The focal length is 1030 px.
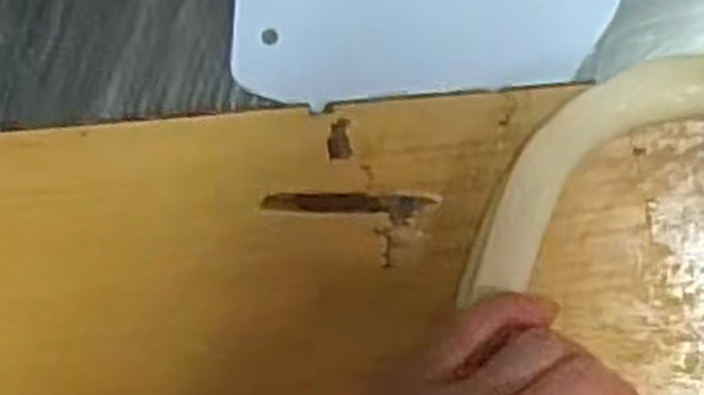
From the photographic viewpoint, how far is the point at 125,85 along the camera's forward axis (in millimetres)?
419

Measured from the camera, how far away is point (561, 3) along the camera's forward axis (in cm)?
38.5

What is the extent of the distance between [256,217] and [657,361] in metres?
0.157

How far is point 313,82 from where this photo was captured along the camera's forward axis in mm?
404

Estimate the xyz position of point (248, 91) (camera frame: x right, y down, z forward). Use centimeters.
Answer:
(-3.9, -4.1, 40.9)

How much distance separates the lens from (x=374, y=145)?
390 millimetres

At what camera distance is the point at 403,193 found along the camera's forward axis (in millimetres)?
388

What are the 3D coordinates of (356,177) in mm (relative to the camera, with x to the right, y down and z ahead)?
(2, -7, 390)

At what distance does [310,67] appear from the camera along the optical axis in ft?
1.329

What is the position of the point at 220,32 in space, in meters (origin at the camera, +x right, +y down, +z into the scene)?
(-0.051, -0.065, 0.413)

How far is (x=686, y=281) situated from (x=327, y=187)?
13.7 cm

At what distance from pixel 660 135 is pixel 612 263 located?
0.049 metres

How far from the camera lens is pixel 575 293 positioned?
14.48 inches

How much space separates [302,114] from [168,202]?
0.202ft

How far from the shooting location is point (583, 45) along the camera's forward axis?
383 millimetres

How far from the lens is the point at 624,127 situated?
35.9 centimetres

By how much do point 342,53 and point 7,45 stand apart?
0.440 ft
